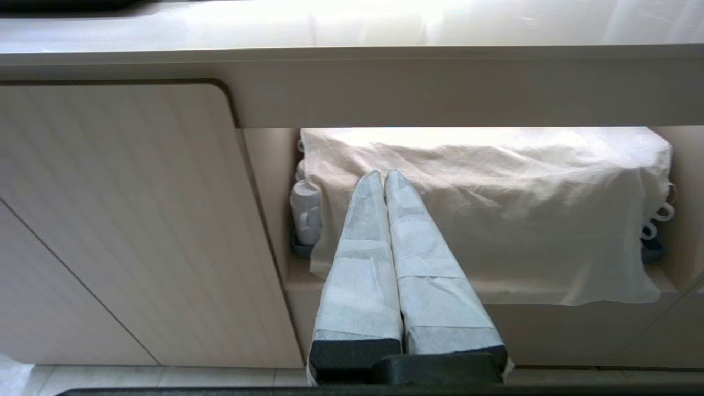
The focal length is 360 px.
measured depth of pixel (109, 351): 96.3 cm.
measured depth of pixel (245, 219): 58.4 cm.
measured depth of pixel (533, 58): 39.9 cm.
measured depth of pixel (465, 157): 73.5 cm.
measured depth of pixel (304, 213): 71.3 cm.
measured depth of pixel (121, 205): 57.1 cm.
